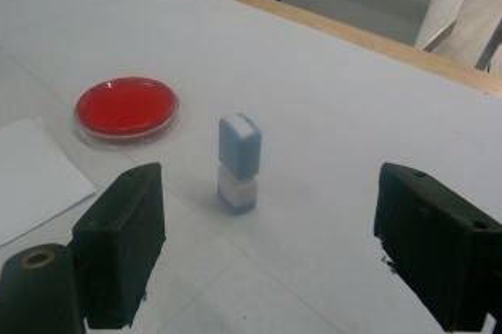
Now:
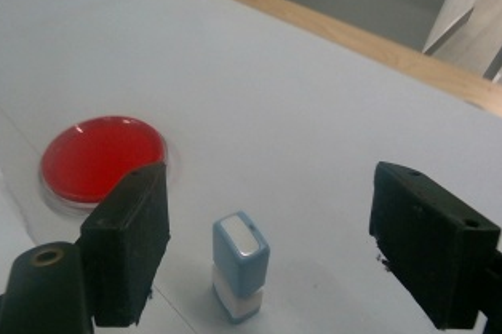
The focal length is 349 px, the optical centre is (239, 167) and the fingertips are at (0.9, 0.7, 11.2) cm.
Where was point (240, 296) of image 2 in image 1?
[239, 179]
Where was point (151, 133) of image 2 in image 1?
[165, 91]
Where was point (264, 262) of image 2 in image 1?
[258, 144]
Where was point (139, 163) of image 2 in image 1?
[157, 110]
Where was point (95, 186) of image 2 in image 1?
[121, 125]
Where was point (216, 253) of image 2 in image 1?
[222, 149]
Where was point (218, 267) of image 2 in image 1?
[223, 163]
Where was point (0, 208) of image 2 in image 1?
[44, 143]
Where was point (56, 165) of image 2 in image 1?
[89, 109]
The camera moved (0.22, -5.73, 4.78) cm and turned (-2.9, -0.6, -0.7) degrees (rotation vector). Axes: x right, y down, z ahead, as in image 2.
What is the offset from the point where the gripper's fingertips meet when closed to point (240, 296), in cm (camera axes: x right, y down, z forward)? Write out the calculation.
Same point in image 1: (239, 179)
Lens distortion: small
With the camera's turn undone = (239, 179) rotated by (2.9, 0.6, 0.7) degrees = (243, 161)
Disparity in y = 161 - 296 = -135 px
Pixels from centre = 161 - 167 = -6 px
Depth = (focal length * move down - pixels from centre * move ahead) / disparity = (349 * (-5.73) - (-6) * 4.78) / (-135) = (-1999.77 - (-28.68)) / (-135) = -1971.09 / (-135) = 14.6 cm
Right of the camera = (x - centre x) * depth / focal length = (240 - 239) * 14.6 / 349 = 0.0 cm
Down from the camera = (y - centre y) * depth / focal length = (296 - 167) * 14.6 / 349 = 5.4 cm
Offset = (right, down, depth) - fingertips = (0.0, 5.4, 14.6) - (0.9, 0.7, 11.2) = (-0.9, 4.7, 3.4) cm
Between the fingers? no
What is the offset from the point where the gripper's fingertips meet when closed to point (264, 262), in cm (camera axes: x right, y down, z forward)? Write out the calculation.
Same point in image 1: (258, 144)
Lens distortion: small
With the camera's turn undone = (258, 144) rotated by (2.9, 0.6, 0.7) degrees = (262, 126)
Disparity in y = 126 - 262 = -136 px
Pixels from centre = 126 - 167 = -41 px
Depth = (focal length * move down - pixels from centre * move ahead) / disparity = (349 * (-5.73) - (-41) * 4.78) / (-136) = (-1999.77 - (-195.98)) / (-136) = -1803.79 / (-136) = 13.3 cm
Right of the camera = (x - centre x) * depth / focal length = (264 - 239) * 13.3 / 349 = 1.0 cm
Down from the camera = (y - centre y) * depth / focal length = (262 - 167) * 13.3 / 349 = 3.6 cm
Offset = (right, down, depth) - fingertips = (1.0, 3.6, 13.3) - (0.9, 0.7, 11.2) = (0.1, 2.9, 2.1) cm
Between the fingers? no
